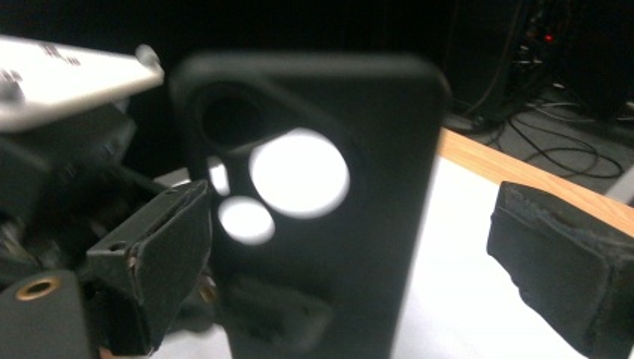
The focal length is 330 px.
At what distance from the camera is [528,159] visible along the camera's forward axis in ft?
4.695

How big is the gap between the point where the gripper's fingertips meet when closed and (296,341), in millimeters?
61

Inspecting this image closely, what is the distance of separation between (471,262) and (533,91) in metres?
1.784

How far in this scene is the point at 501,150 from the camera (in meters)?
1.497

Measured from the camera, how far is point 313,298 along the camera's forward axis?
0.127 m

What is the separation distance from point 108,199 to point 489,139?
1702mm

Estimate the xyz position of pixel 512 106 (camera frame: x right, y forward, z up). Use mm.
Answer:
(971, 1602, 356)

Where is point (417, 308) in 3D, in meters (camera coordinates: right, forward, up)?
(0.091, 0.291, -0.117)

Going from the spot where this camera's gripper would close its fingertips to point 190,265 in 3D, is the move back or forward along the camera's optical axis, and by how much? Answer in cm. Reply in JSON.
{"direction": "back", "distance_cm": 3.0}

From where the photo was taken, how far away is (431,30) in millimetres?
1314

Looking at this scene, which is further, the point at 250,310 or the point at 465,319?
the point at 465,319

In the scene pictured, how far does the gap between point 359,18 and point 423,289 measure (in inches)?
52.93

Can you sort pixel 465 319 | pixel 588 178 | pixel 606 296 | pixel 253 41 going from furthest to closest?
1. pixel 588 178
2. pixel 253 41
3. pixel 465 319
4. pixel 606 296

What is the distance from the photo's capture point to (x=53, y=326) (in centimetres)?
5.2

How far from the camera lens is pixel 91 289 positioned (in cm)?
6.3

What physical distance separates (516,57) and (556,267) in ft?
5.705

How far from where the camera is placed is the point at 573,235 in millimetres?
67

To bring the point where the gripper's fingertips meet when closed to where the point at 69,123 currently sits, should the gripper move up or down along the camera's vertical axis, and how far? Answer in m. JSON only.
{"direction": "up", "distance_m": 0.027}

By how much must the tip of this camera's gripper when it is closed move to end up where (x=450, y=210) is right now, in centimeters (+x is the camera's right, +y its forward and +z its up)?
(14.8, 26.7, -3.0)

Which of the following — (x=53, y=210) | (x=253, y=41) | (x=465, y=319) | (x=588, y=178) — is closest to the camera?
(x=53, y=210)

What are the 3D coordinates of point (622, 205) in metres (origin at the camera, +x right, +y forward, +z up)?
(0.371, 0.391, -0.033)

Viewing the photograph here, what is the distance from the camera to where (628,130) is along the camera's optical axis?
59.58 inches

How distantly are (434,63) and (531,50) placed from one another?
0.587m

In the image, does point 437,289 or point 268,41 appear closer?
point 437,289

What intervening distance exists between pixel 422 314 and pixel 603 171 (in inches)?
59.50

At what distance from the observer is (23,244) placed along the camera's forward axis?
10.8 cm

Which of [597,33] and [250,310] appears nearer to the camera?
[250,310]
